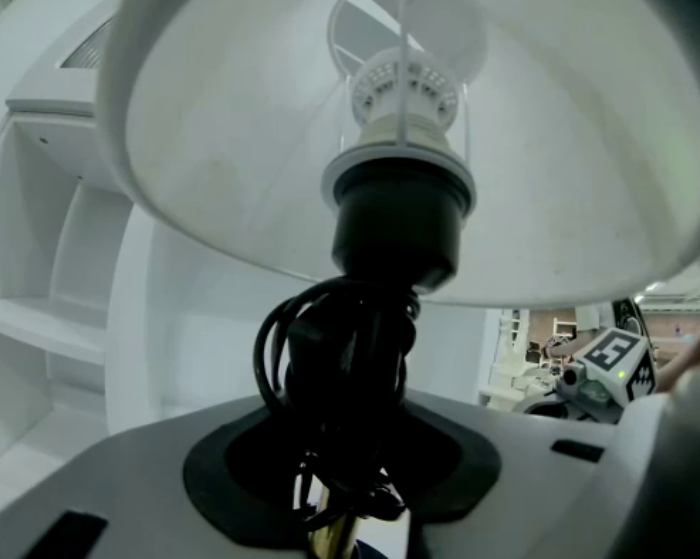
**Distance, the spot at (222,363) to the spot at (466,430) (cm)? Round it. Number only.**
48

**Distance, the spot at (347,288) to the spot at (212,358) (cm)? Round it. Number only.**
45

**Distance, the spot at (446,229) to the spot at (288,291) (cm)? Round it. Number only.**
45

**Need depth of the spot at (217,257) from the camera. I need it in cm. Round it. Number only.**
41

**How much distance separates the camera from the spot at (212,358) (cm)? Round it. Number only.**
39

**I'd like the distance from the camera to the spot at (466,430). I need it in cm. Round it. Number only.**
6

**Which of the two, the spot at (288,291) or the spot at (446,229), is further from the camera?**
spot at (288,291)

